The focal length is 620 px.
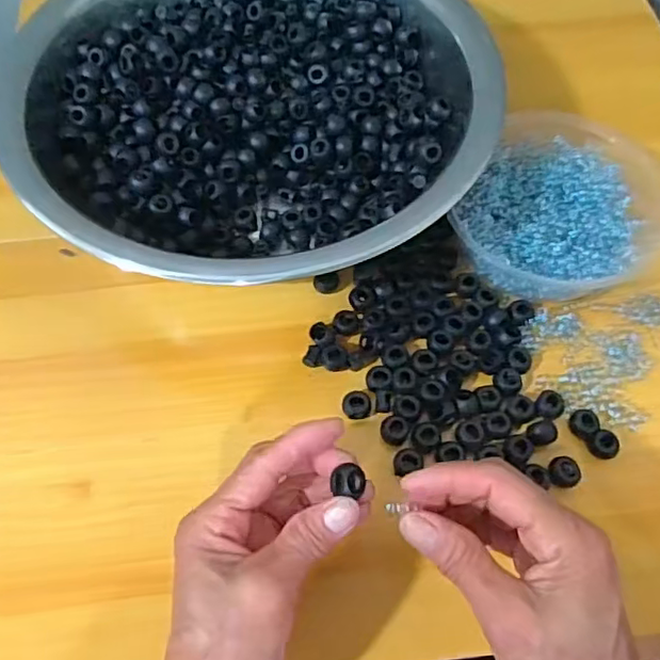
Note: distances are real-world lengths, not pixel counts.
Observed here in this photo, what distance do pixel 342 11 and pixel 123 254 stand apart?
0.856 ft

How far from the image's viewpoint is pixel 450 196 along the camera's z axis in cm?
35.5

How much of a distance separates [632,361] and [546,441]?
87mm

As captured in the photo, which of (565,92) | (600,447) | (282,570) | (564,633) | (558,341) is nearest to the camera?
(564,633)

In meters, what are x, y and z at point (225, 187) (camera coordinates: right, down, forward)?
(-0.075, -0.103, 0.440)

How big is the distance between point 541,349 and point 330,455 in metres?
0.173

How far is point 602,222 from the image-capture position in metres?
0.417

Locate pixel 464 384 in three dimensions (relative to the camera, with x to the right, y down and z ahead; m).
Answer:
(0.085, 0.034, 0.400)

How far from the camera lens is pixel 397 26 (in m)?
0.462

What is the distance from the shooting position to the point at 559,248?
412 mm

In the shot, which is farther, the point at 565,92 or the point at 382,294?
the point at 565,92

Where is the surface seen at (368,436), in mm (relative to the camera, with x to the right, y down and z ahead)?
(23, 65, 388)

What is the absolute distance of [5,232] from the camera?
1.466 feet

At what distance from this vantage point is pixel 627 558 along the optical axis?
1.176ft

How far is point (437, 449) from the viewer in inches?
14.70

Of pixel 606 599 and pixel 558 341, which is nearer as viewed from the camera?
pixel 606 599

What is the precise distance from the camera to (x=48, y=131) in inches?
16.54

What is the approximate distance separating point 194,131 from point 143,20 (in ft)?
0.341

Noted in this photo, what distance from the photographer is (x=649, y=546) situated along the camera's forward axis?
0.360 meters

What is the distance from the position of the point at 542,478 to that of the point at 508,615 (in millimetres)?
122

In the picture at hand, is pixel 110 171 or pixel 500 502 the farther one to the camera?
pixel 110 171

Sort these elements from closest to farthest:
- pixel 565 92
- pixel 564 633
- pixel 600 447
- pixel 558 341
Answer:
1. pixel 564 633
2. pixel 600 447
3. pixel 558 341
4. pixel 565 92

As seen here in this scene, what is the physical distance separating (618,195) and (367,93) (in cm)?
18.8
